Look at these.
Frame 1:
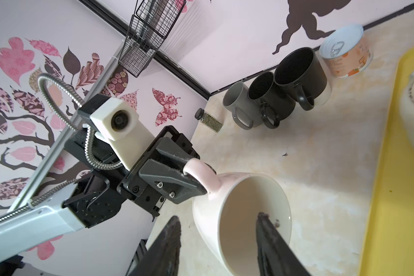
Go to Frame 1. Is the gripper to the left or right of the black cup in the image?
left
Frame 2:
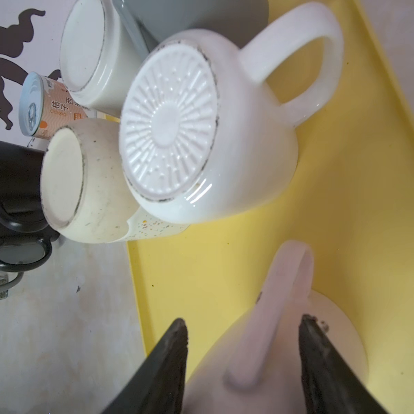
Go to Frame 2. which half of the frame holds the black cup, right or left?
left
